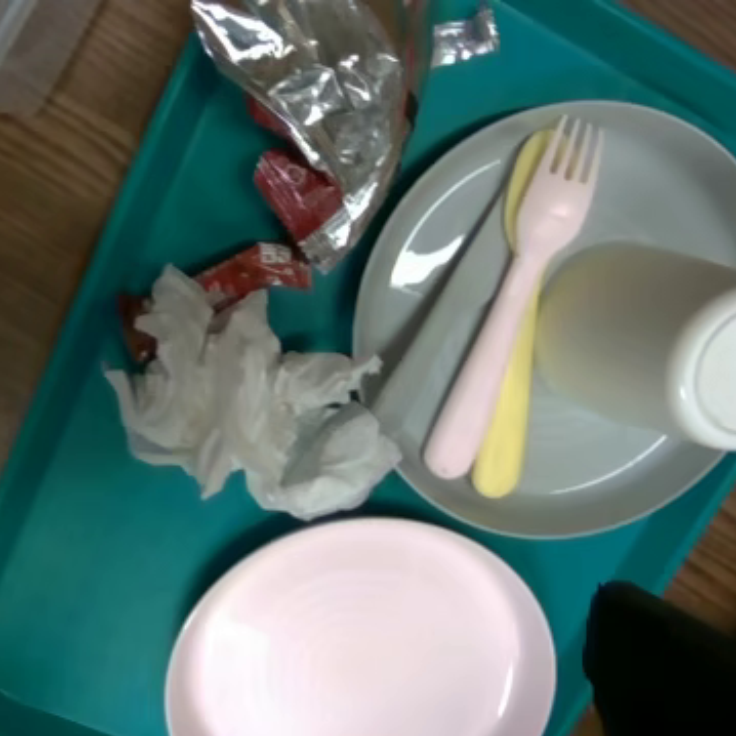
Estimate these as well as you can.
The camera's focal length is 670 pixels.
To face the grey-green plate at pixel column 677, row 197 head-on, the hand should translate 17.3 centimeters right and 1.4 centimeters up.
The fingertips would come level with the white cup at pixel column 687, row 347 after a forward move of 12.5 centimeters.
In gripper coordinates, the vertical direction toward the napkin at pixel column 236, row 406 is down.
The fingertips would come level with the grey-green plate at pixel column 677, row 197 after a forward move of 21.5 centimeters.
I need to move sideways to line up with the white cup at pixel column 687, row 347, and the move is 13.5 centimeters right.
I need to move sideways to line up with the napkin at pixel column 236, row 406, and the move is 1.3 centimeters left.
